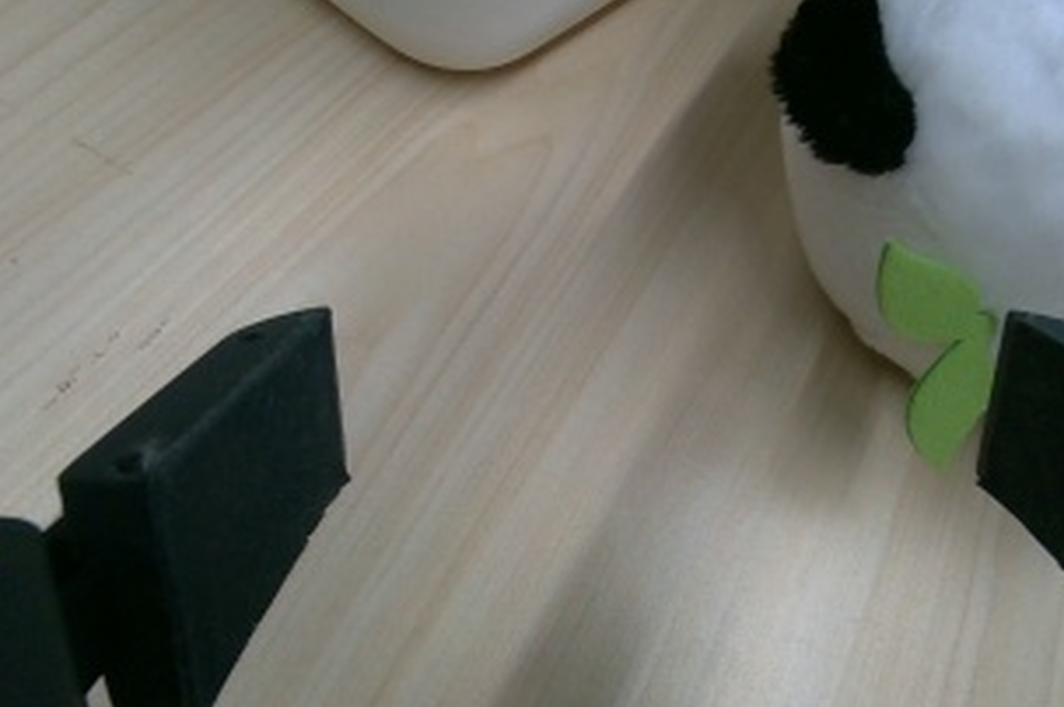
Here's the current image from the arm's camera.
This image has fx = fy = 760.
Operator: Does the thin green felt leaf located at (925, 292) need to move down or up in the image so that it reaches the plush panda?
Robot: up
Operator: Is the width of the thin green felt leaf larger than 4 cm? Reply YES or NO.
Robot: NO
